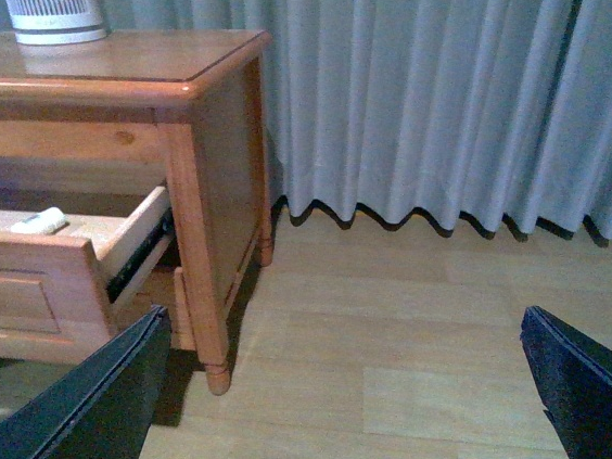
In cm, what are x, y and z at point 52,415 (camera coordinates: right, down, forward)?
(-3.9, 2.9, 6.7)

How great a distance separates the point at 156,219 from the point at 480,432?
55.9 cm

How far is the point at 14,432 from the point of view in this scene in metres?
0.064

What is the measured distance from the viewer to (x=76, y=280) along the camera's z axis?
1.185 ft

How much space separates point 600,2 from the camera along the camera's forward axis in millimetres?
790

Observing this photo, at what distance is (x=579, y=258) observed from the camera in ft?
3.422

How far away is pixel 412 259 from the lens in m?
1.033

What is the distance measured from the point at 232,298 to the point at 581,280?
2.647 feet

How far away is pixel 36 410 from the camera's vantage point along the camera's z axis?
0.068 metres

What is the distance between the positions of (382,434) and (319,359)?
0.172 meters

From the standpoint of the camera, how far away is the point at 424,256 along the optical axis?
104.6 cm

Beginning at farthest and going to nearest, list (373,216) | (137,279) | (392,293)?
(373,216)
(392,293)
(137,279)

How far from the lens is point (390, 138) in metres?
1.009

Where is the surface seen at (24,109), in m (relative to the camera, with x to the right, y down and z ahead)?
(-0.303, -0.130, 0.461)

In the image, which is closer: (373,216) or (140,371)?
(140,371)

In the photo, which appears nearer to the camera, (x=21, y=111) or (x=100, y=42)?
(x=21, y=111)

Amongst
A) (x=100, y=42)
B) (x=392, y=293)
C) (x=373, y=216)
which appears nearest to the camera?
(x=100, y=42)

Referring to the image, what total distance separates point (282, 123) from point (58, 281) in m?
0.708

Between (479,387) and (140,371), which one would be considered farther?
(479,387)

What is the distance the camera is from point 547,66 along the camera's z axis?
885 millimetres

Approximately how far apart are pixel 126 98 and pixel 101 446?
41.4 cm

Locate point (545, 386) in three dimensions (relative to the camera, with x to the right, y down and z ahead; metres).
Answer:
(0.052, 0.034, 0.094)

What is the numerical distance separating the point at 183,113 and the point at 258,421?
473 mm
